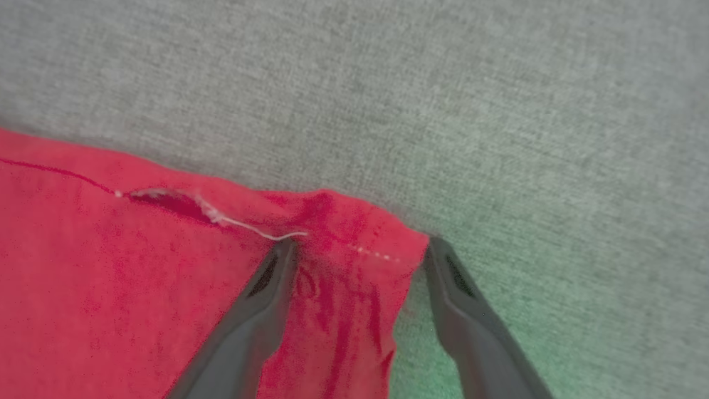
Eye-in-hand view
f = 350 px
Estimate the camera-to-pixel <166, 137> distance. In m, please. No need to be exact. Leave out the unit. 0.09
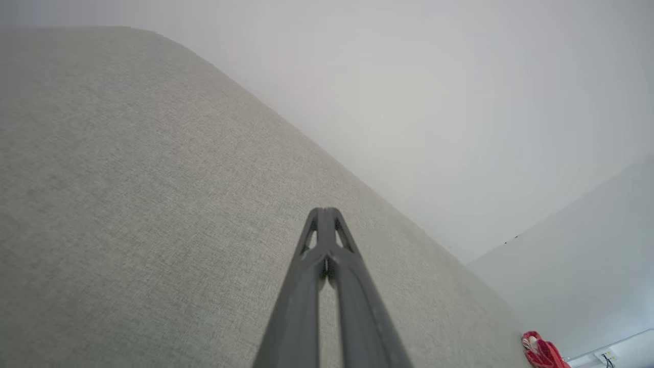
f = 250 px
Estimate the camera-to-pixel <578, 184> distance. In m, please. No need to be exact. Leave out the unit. 0.66
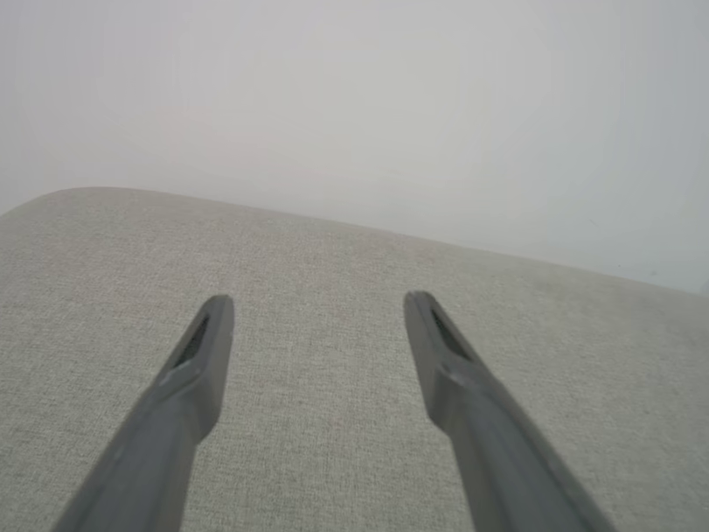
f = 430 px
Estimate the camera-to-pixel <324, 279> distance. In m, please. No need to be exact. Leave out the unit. 0.37
